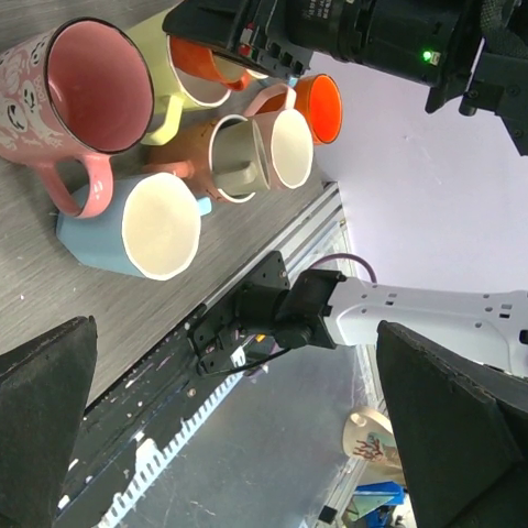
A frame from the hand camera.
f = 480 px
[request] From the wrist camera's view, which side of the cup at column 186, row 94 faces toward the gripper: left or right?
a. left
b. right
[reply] b.
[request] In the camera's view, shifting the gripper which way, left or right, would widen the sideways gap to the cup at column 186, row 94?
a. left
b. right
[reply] b.
